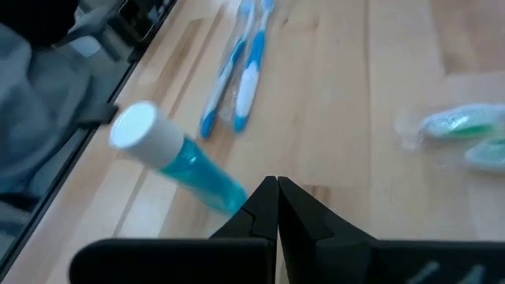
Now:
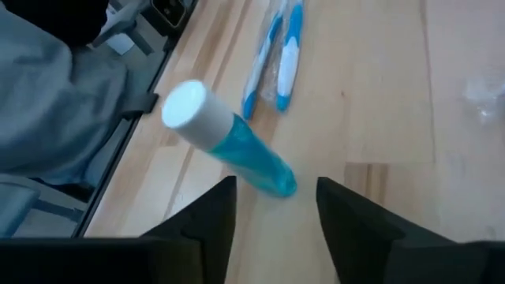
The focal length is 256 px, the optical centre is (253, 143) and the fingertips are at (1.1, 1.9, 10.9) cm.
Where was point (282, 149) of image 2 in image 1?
[236, 169]
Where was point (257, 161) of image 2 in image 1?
[207, 181]
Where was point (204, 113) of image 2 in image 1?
[152, 136]
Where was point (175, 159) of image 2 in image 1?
[132, 172]
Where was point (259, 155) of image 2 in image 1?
[208, 175]
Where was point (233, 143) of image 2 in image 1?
[182, 164]
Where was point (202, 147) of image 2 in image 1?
[150, 167]
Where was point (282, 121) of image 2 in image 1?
[238, 141]
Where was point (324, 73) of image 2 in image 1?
[280, 98]
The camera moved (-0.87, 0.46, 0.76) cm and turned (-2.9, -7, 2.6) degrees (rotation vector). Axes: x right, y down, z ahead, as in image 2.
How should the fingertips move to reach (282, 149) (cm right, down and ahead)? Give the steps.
Same point in image 1: (236, 169)
Lens distortion: small
Corrected for the turn = (236, 169) rotated by (2.9, 7, -2.6) degrees = (268, 156)
Disparity in x = 268 − 282 = -14 px
Pixels from centre = 268 − 253 = 15 px
Depth = (focal length × move right − pixels from centre × move ahead) ÷ disparity = (256 × (-0.87) − 15 × 0.76) ÷ (-14) = (-222.72 − 11.4) ÷ (-14) = -234.12 ÷ (-14) = 16.7 cm
Right of the camera = (x − centre x) × depth ÷ focal length = (282 − 253) × 16.7 ÷ 256 = 1.9 cm
Down from the camera = (y − centre y) × depth ÷ focal length = (149 − 143) × 16.7 ÷ 256 = 0.4 cm
Offset = (right, down, depth) − fingertips = (1.9, 0.4, 16.7) − (1.1, 1.9, 10.9) = (0.8, -1.5, 5.8) cm
Would the fingertips close on that exact spot? no
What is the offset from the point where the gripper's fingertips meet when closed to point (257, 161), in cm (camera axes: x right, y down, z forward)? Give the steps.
Same point in image 1: (207, 181)
Lens distortion: small
Corrected for the turn = (207, 181) rotated by (2.9, 7, -2.6) degrees = (240, 169)
Disparity in x = 240 − 257 = -17 px
Pixels from centre = 240 − 253 = -13 px
Depth = (focal length × move right − pixels from centre × move ahead) ÷ disparity = (256 × (-0.87) − (-13) × 0.76) ÷ (-17) = (-222.72 − (-9.88)) ÷ (-17) = -212.84 ÷ (-17) = 12.5 cm
Right of the camera = (x − centre x) × depth ÷ focal length = (257 − 253) × 12.5 ÷ 256 = 0.2 cm
Down from the camera = (y − centre y) × depth ÷ focal length = (161 − 143) × 12.5 ÷ 256 = 0.9 cm
Offset = (right, down, depth) − fingertips = (0.2, 0.9, 12.5) − (1.1, 1.9, 10.9) = (-0.9, -1.0, 1.6) cm
Would the fingertips close on that exact spot? no
